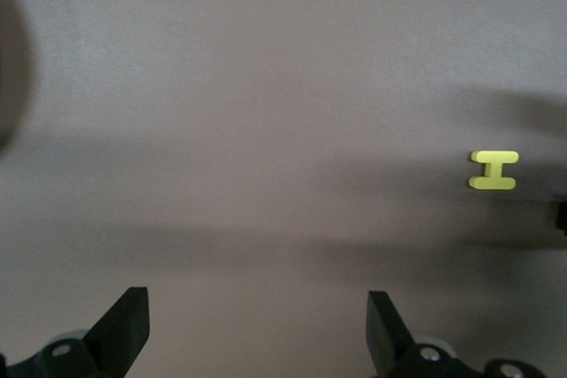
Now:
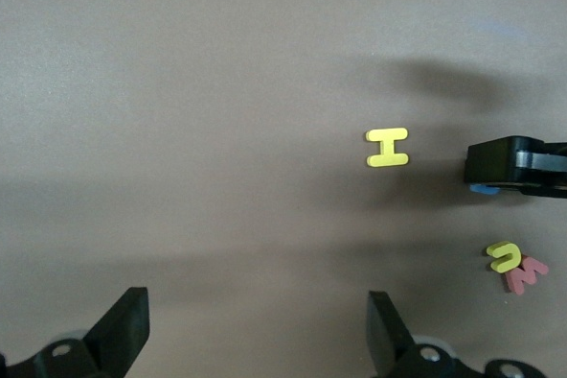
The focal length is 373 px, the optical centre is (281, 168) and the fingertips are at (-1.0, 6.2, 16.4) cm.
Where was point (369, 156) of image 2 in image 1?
[473, 176]
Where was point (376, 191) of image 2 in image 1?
[474, 213]
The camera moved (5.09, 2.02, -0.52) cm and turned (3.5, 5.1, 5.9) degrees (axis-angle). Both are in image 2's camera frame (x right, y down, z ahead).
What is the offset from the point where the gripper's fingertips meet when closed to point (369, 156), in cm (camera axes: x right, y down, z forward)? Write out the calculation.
Same point in image 1: (473, 176)
Lens distortion: small
With the camera's turn undone = (473, 176) rotated by (-3.5, -5.1, -5.9) degrees = (434, 181)
Parallax in x = 434 - 369 = 65 px
Pixels from centre = 434 - 281 = 153 px
Depth = (focal length · move right - pixels from centre · move ahead) / parallax = (373 · 5.09 - 153 · (-0.52)) / 65 = (1898.57 - (-79.56)) / 65 = 1978.13 / 65 = 30.4 cm
Right of the camera = (x - centre x) · depth / focal length = (369 - 281) · 30.4 / 373 = 7.2 cm
Down from the camera = (y - centre y) · depth / focal length = (156 - 168) · 30.4 / 373 = -1.0 cm
From the fingertips = (right, down, depth) - fingertips = (7.2, -1.0, 30.4) - (-1.0, 6.2, 16.4) = (8.2, -7.2, 14.0) cm
Between the fingers? no
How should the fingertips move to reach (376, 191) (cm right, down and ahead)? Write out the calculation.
Same point in image 1: (474, 213)
Lens distortion: small
With the camera's turn undone = (474, 213) rotated by (-3.5, -5.1, -5.9) degrees = (440, 216)
Parallax in x = 440 - 376 = 64 px
Pixels from centre = 440 - 281 = 159 px
Depth = (focal length · move right - pixels from centre · move ahead) / parallax = (373 · 5.09 - 159 · (-0.52)) / 64 = (1898.57 - (-82.68)) / 64 = 1981.25 / 64 = 31.0 cm
Right of the camera = (x - centre x) · depth / focal length = (376 - 281) · 31.0 / 373 = 7.9 cm
Down from the camera = (y - centre y) · depth / focal length = (191 - 168) · 31.0 / 373 = 1.9 cm
From the fingertips = (right, down, depth) - fingertips = (7.9, 1.9, 31.0) - (-1.0, 6.2, 16.4) = (8.9, -4.3, 14.6) cm
Between the fingers? no
